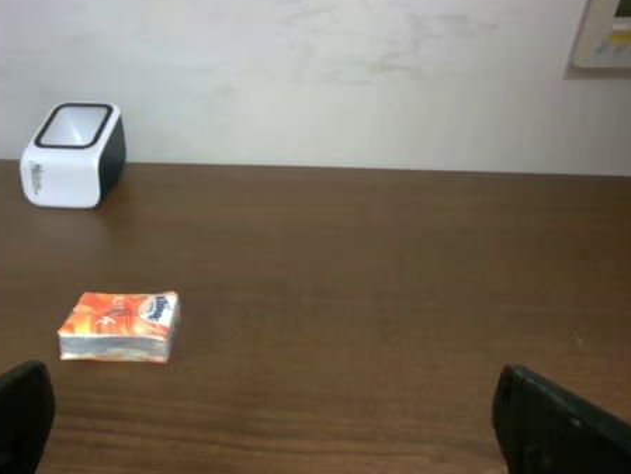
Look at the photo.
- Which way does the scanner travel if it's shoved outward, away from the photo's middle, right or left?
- Left.
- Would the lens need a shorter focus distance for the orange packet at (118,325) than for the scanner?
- Yes.
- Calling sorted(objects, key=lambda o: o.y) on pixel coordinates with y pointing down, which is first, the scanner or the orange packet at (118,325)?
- The scanner.
